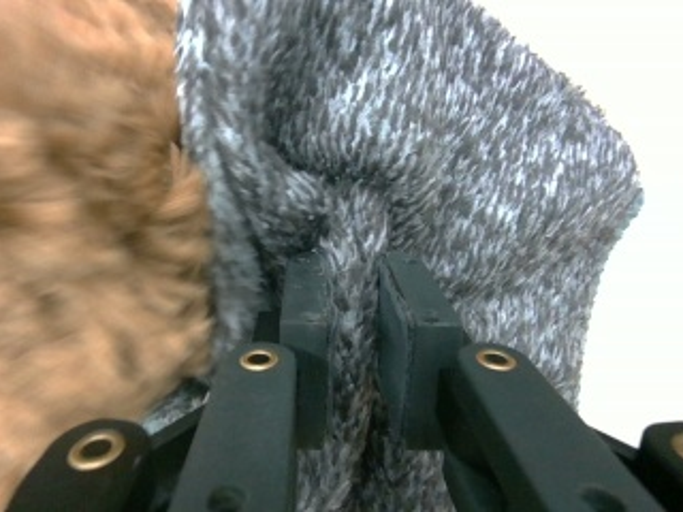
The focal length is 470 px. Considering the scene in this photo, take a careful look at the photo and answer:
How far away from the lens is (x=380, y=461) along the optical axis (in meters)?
0.096

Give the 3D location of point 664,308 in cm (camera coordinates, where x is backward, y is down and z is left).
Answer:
(-16.9, 1.8, -11.2)

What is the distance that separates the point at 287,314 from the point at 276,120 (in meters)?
0.044

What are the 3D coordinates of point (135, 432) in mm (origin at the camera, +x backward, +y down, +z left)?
(-59, 23, 27)

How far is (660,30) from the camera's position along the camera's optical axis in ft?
0.721

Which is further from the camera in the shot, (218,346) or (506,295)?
(506,295)

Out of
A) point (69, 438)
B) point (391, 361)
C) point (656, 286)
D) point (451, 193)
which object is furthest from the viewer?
point (656, 286)

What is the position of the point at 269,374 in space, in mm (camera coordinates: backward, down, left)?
(-67, 17, 10)

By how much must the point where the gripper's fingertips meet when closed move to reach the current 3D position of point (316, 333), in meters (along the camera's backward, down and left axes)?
(0.037, 0.006, 0.005)

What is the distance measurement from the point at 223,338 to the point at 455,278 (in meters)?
0.065

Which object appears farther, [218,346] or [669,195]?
[669,195]

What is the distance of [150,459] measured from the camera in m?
0.058

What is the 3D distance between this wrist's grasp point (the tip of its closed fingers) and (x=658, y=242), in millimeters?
133

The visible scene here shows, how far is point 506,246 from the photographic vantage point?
5.20 inches

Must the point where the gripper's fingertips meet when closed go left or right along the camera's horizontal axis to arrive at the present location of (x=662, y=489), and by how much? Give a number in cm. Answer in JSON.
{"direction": "right", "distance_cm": 3.7}

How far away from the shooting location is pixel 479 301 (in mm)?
135

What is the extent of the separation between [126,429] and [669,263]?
0.616 feet

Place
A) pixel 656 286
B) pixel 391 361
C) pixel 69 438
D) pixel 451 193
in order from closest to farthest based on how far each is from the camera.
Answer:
pixel 69 438 < pixel 391 361 < pixel 451 193 < pixel 656 286

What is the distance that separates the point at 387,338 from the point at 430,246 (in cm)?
4.4

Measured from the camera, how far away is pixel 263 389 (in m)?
0.064

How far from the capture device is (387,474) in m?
0.096

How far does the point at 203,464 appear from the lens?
0.050 m

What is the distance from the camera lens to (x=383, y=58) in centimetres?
10.6

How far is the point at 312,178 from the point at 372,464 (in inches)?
2.43

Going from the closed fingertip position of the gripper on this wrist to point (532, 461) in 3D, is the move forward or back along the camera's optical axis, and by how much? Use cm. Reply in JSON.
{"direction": "back", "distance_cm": 6.0}

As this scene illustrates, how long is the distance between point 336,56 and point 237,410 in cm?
7.7

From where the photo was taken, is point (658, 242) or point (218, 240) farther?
point (658, 242)
